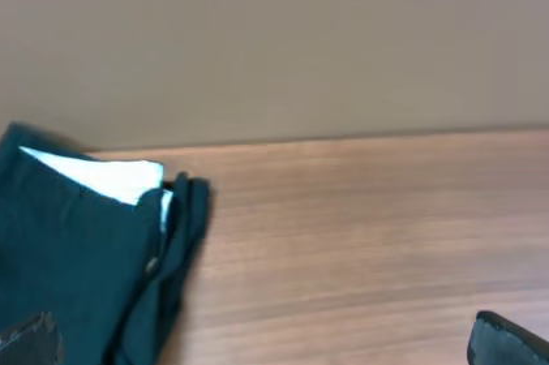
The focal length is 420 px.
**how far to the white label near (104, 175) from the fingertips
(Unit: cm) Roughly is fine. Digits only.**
44

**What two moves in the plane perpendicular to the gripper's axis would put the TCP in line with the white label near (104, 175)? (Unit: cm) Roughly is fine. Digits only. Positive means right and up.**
-19, -14

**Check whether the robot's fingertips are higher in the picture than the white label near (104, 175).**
no

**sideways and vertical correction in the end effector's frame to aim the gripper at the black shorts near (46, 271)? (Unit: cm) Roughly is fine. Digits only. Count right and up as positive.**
-22, -19

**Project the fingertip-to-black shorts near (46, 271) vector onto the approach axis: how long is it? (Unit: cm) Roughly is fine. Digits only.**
27

